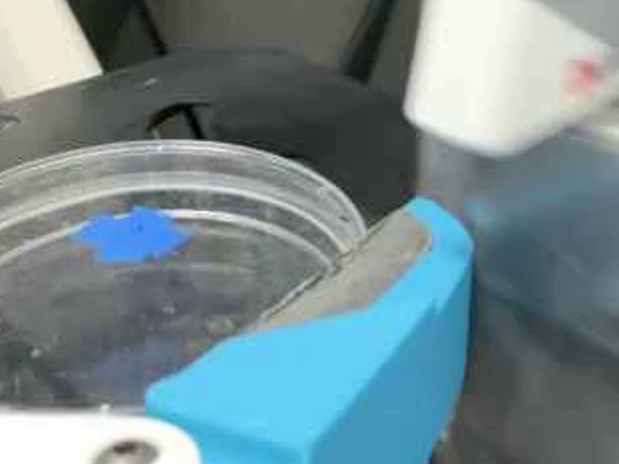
**Please compare the spot at (526,309) and the black plate seen at (301,112) and say which is nearer to the camera.**
the spot at (526,309)

**How far does the spot at (522,425) lie from the point of view of this shot?**
approximately 17.9 cm

**Identify the one closer to the camera: the spot at (20,142) or the spot at (530,365).**
the spot at (530,365)

**Give me the direct distance from the spot at (530,365) to the black plate seen at (301,112).**
approximately 19.1 cm

